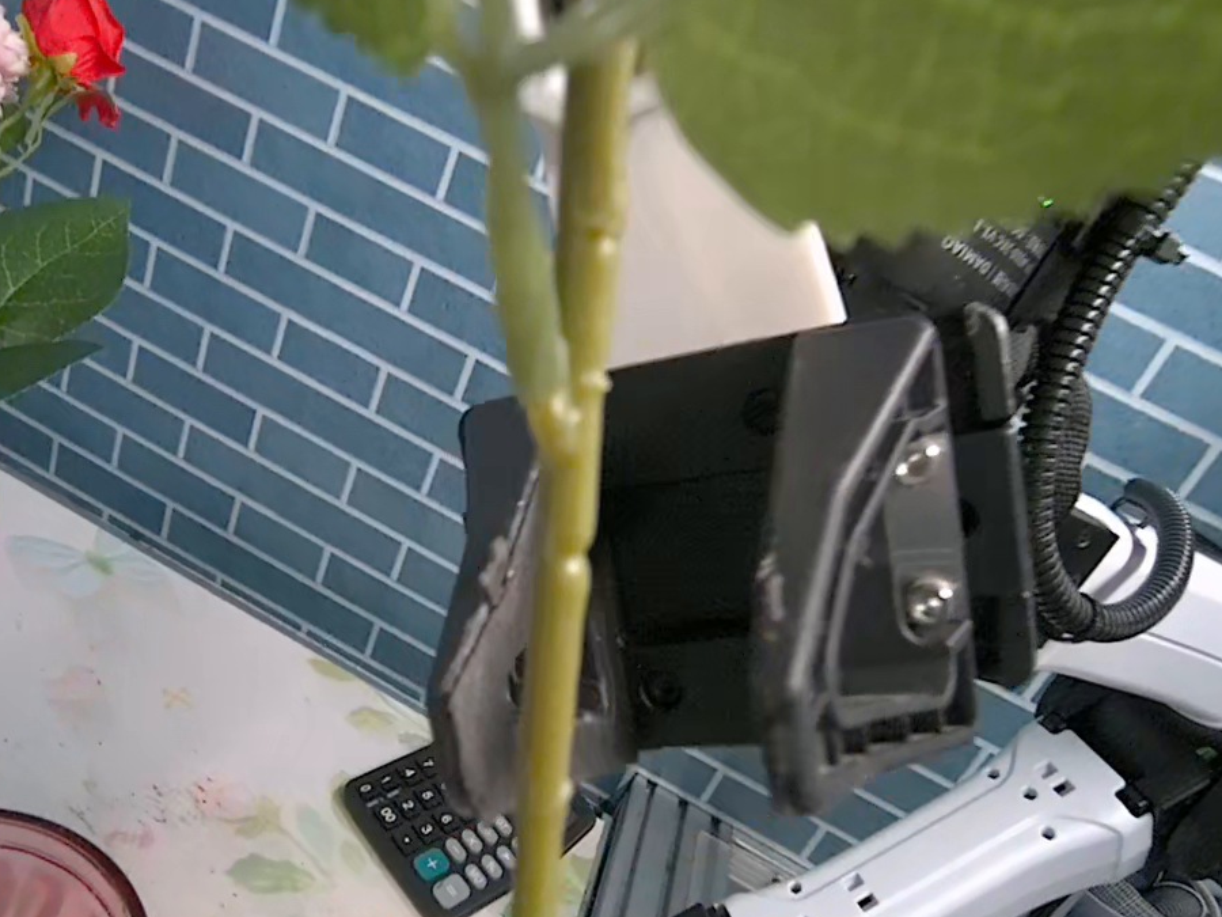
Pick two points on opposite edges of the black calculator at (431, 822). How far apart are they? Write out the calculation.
Actual span: about 11.6 cm
Opposite edges: (388, 765), (493, 902)
Span in pixels = sqrt((493 - 388)^2 + (902 - 765)^2) = 173 px
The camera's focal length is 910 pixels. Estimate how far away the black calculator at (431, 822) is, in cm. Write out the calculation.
Depth = focal length * actual span / span in pixels = 910 * 11.6 / 173 = 61.0 cm
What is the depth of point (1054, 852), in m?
0.40
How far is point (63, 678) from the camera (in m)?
0.62
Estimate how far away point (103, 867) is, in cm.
27.5
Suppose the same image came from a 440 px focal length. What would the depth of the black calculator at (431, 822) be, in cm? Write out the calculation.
Depth = focal length * actual span / span in pixels = 440 * 11.6 / 173 = 29.5 cm
